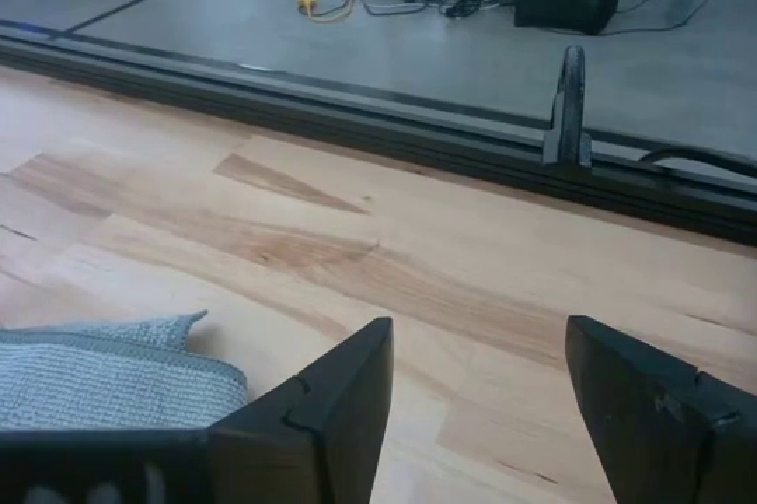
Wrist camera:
How far must the jaws travel forward to reach the level of the grey cloth seen at (x=93, y=378) (cm)?
It's 3.8 centimetres.
how far to strafe and how far to raise or lower to aim at the grey cloth seen at (x=93, y=378)
Measure in cm.
Roughly 13.2 centimetres left and 4.2 centimetres down.
